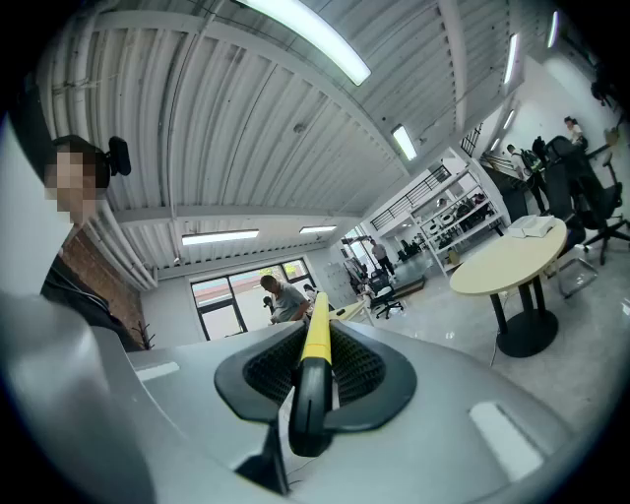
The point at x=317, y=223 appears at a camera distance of 4.30 meters.
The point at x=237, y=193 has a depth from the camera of 1.92 meters.
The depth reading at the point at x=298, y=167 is 2.04 meters.
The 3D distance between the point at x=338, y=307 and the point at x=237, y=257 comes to 3.34 meters.
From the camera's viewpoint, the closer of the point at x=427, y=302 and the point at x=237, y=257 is the point at x=427, y=302.
